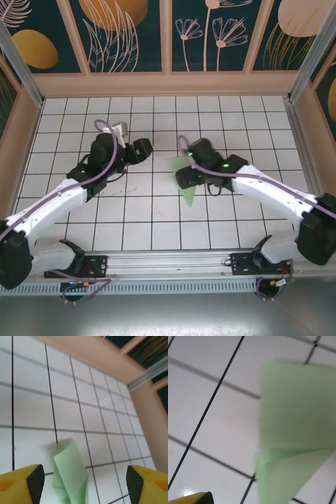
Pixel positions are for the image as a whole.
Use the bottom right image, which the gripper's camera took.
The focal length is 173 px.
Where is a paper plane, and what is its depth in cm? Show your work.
Pixel: (295, 435)
Edge pixels: (260, 444), (333, 449)
Apparent span = √((333 - 260)² + (449 - 444)²) = 73 px
True span ≈ 9.4 cm
Depth = focal length × true span / apparent span = 173 × 9.4 / 73 = 22.3 cm
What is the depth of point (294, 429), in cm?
22.5
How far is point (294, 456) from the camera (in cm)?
22.1
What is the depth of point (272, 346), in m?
0.240
